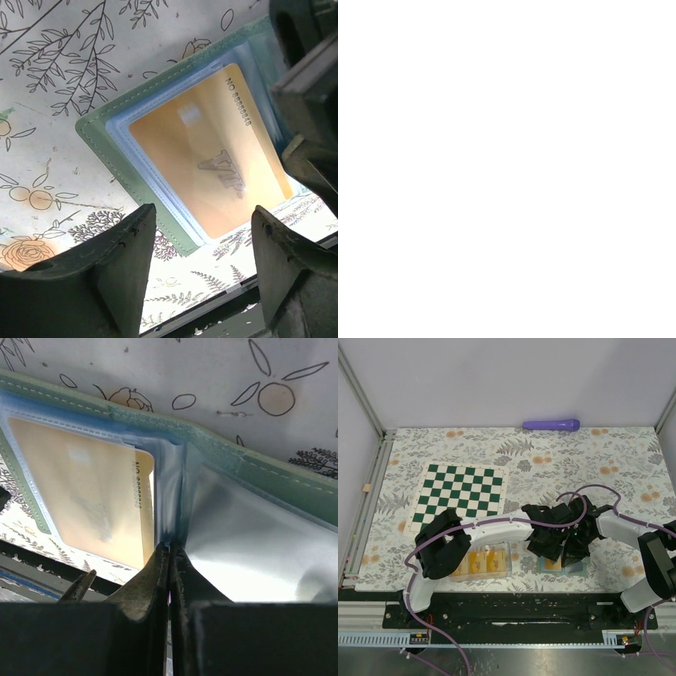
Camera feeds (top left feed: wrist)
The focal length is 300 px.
By how much, and which way, is the orange-yellow credit card seen at x=208, y=158 off to the side of the gripper in meters?

right 0.003 m

How far ahead, along the approach direction, is the orange-yellow credit card seen at x=208, y=158 from the gripper fingers in meters?

0.017 m

